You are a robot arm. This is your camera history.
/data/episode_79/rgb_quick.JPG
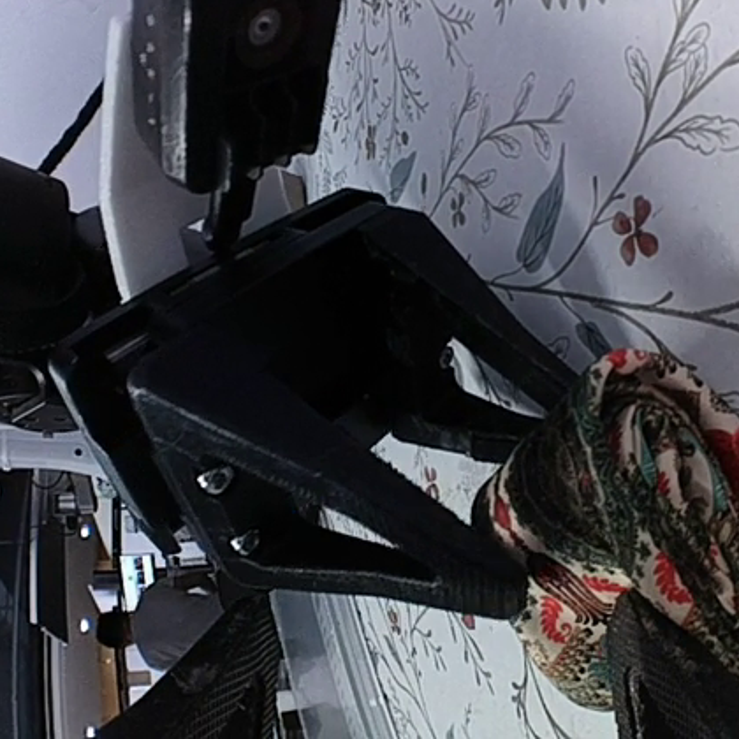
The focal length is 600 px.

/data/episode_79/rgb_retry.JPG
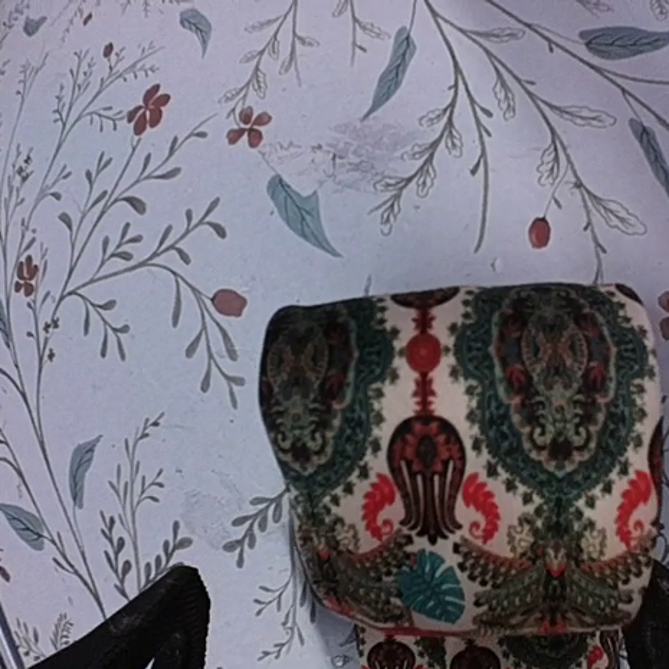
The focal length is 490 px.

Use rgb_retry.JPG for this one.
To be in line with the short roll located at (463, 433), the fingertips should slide 0.6 cm to the right.
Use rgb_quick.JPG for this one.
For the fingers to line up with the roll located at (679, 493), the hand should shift 3.6 cm to the right.
